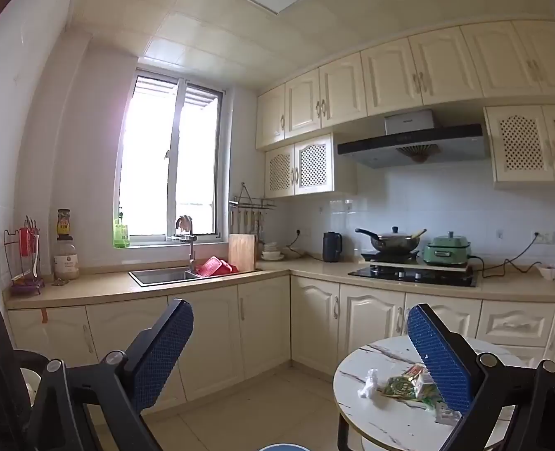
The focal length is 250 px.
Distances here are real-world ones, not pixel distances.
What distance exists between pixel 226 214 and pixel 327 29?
5.344 feet

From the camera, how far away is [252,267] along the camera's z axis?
69.34 inches

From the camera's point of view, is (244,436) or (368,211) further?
(368,211)

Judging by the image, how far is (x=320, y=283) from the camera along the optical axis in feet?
5.295

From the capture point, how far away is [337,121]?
5.629 feet

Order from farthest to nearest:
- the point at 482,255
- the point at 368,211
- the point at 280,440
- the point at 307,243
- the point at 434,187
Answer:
the point at 307,243 → the point at 368,211 → the point at 434,187 → the point at 482,255 → the point at 280,440

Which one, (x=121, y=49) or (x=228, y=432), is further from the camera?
(x=121, y=49)

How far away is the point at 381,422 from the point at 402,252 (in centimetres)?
119.5

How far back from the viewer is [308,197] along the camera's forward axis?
229.4cm

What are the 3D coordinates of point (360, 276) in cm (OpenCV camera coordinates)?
(48.3, 30.3, 147.4)

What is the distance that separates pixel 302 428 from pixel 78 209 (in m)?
1.875

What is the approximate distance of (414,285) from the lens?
3.857 ft

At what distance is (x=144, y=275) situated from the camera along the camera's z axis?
1464 millimetres

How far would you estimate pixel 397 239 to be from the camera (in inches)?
56.04

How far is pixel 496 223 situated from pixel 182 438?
7.377 ft

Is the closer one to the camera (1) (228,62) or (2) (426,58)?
(2) (426,58)

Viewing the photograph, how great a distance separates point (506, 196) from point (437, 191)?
1.704 ft

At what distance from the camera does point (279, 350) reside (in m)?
1.732

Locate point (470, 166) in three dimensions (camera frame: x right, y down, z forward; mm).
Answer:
(1289, -410, 1390)

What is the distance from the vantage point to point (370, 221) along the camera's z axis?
1975 mm

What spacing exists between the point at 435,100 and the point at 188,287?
1694 mm

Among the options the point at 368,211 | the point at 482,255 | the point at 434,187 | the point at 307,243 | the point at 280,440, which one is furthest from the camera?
the point at 307,243

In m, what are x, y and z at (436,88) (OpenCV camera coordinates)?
(0.895, -0.801, 1.161)
